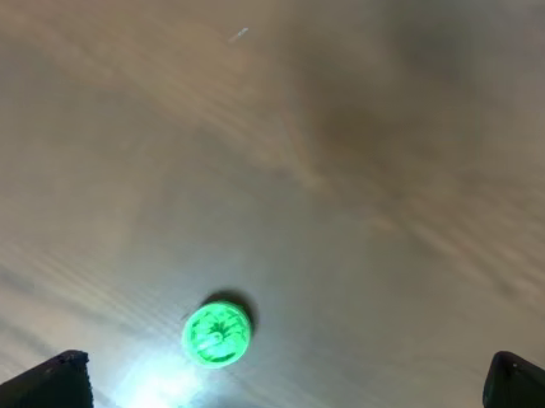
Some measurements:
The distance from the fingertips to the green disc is 24.8 cm.
